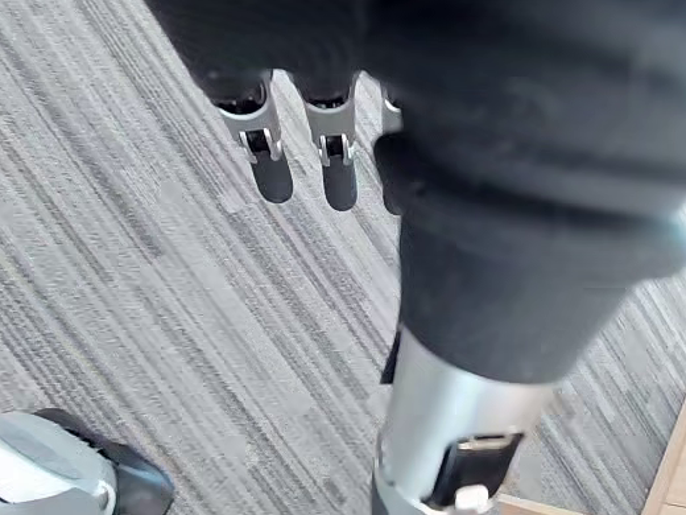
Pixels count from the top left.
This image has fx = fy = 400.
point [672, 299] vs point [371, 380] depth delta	53.6 centimetres
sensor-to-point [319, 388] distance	65.3 centimetres
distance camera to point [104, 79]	65.7 centimetres
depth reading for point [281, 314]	66.3 centimetres
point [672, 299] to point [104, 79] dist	161.3 centimetres
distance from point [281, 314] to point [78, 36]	51.6 centimetres
